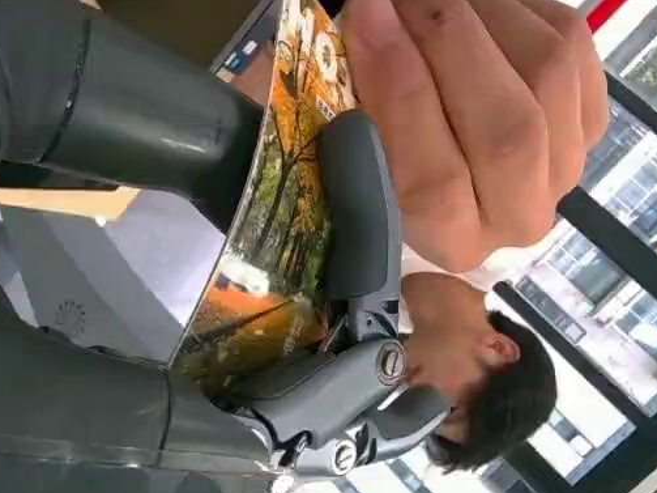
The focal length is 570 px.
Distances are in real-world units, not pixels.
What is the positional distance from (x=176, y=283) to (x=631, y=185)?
8.388ft

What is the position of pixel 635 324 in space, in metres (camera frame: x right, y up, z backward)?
(1.732, -0.443, -3.110)

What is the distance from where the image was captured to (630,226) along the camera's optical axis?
10.229 feet

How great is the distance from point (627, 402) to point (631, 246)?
883mm

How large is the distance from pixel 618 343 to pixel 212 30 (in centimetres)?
340.2

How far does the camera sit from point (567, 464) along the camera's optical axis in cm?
328.9

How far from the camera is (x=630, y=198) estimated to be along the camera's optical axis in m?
3.12

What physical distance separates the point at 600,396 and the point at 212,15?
3526 millimetres

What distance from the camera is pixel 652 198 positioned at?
3.08 m

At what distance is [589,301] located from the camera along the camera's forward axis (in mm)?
3205

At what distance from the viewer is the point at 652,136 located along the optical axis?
3077 mm

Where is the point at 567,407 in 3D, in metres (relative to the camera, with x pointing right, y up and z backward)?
(1.431, -0.963, -3.311)

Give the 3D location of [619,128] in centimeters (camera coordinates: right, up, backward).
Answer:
(165.6, 66.8, -314.8)

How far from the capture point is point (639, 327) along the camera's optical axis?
3.10m

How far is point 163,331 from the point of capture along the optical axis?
4.488 ft

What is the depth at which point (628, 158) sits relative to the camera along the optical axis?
312.8 cm
